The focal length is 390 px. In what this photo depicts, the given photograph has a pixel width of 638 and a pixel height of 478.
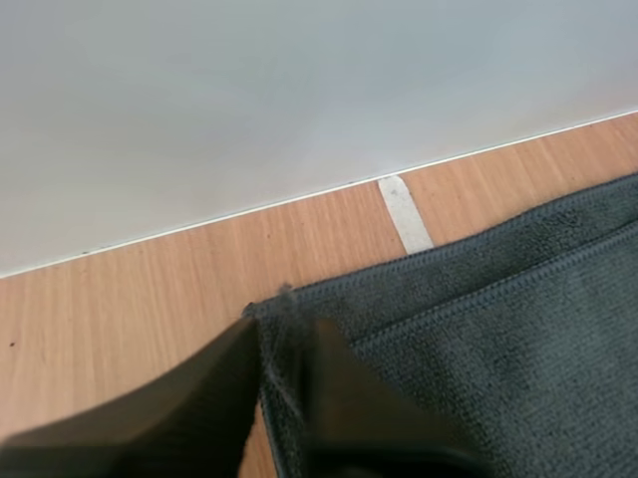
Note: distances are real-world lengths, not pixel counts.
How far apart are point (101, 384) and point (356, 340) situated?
91 mm

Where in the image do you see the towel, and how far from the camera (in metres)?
(518, 319), 0.137 metres

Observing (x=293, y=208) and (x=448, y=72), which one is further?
(x=293, y=208)

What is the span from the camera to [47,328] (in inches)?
5.56

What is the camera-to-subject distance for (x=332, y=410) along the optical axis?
62mm

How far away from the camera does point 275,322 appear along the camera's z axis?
0.450 ft

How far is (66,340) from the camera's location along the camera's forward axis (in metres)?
0.140

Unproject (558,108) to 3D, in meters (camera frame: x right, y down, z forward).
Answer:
(0.095, -0.052, 0.156)

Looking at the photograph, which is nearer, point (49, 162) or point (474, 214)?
point (49, 162)

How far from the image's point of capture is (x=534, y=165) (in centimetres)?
16.9

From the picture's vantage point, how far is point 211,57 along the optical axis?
84 millimetres

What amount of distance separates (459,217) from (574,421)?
0.267 ft

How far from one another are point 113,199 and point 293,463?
4.04 inches

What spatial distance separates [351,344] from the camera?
13.3 cm

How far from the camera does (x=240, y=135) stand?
11.2 centimetres

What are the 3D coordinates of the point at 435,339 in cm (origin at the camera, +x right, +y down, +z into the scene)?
(3.8, 3.6, 13.4)

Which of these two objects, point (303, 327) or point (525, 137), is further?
point (525, 137)

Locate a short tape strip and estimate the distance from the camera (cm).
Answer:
(405, 214), 15.9 cm

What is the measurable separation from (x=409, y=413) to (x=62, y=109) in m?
0.095
